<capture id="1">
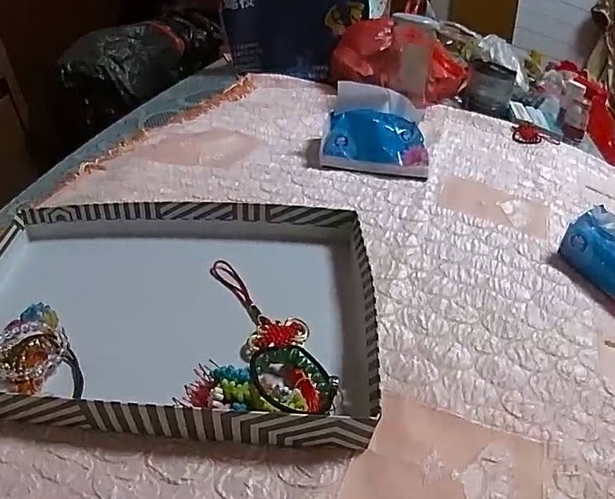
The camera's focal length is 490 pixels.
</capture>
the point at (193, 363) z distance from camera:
34 centimeters
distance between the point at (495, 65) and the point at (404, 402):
77 centimeters
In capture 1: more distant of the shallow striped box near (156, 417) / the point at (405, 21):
the point at (405, 21)
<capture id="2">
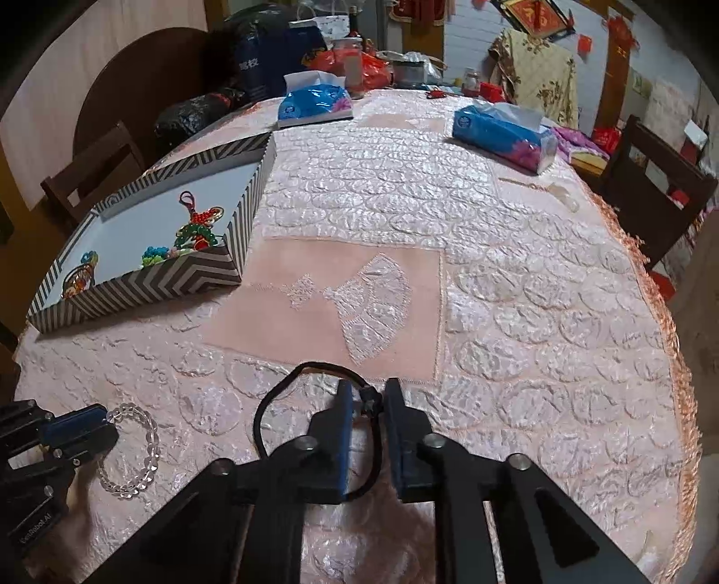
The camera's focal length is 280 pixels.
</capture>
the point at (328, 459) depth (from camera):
7 centimeters
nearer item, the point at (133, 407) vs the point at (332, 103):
the point at (133, 407)
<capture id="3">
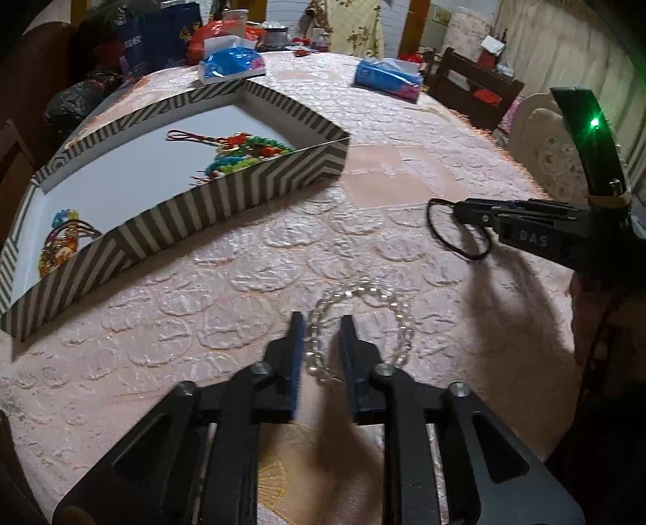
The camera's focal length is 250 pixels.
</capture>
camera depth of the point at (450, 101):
75 centimeters
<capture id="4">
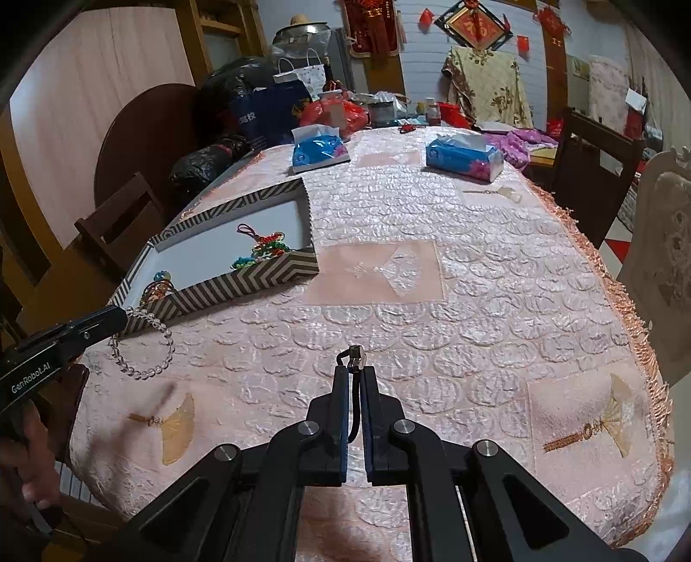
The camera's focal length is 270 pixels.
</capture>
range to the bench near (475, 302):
22 centimeters
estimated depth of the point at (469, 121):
201 centimeters
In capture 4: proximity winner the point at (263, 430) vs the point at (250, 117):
the point at (263, 430)
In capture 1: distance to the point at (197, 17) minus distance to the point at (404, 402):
92 centimeters
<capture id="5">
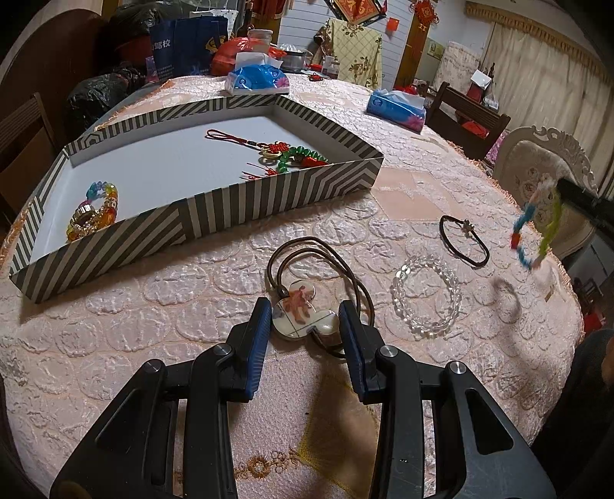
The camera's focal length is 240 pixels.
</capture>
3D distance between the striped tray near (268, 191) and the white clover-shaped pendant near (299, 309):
8 centimeters
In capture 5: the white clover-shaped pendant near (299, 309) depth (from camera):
13 centimeters
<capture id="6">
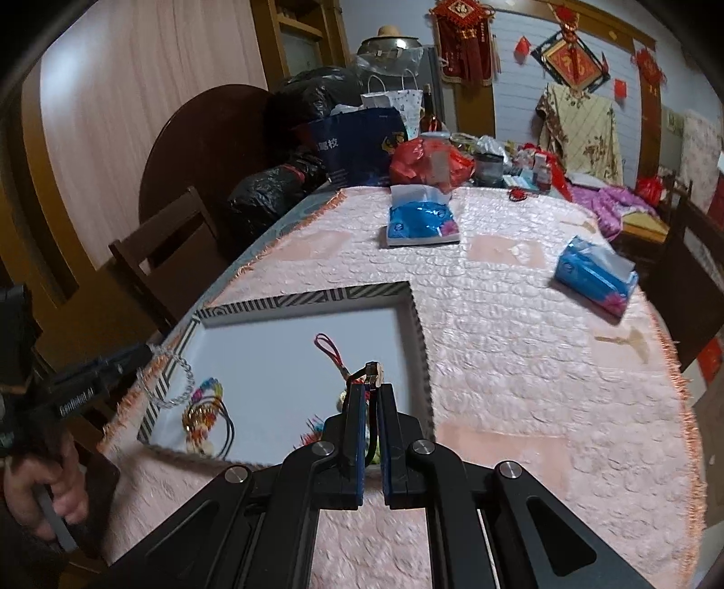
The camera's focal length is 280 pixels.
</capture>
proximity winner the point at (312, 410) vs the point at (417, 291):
the point at (312, 410)
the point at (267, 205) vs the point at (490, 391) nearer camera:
the point at (490, 391)
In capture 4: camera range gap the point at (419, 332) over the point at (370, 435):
14 centimeters
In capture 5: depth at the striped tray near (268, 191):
16 centimeters
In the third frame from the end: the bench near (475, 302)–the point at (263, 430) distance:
21 centimeters
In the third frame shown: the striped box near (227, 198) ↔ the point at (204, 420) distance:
13 centimeters
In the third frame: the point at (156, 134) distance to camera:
23 centimeters
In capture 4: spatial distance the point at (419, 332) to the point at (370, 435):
15 centimeters
